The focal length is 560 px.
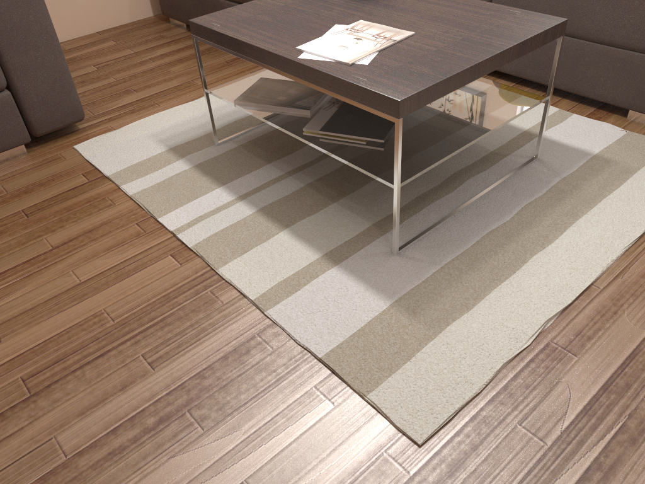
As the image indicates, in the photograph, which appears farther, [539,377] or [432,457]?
[539,377]

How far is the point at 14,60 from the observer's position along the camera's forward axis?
7.80 ft

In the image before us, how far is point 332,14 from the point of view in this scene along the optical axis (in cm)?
212

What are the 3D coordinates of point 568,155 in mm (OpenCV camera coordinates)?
(1003, -353, 2278)

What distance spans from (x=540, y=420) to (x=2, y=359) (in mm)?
1489

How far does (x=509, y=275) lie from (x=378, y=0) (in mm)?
1220

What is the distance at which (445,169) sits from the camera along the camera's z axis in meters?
2.26

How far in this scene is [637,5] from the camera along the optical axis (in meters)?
2.23

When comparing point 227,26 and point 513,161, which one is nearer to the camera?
point 227,26

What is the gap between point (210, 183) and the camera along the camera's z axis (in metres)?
2.28

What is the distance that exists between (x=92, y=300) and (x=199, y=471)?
746 mm

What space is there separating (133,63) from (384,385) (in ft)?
9.08

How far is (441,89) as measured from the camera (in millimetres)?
1615

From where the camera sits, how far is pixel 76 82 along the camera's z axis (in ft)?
10.6

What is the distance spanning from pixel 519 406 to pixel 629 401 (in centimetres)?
27

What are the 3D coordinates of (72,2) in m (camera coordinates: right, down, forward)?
(-1.68, -1.61, 3.76)

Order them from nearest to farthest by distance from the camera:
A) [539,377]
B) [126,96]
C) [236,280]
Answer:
[539,377] < [236,280] < [126,96]

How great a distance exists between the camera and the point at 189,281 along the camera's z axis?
1836 millimetres

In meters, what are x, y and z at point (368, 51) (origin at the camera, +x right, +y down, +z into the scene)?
(0.15, -0.61, 1.79)

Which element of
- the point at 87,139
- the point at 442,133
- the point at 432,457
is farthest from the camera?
the point at 87,139

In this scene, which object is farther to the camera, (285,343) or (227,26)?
(227,26)

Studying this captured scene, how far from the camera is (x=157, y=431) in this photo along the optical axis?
1.41 meters

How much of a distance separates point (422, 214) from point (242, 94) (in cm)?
88
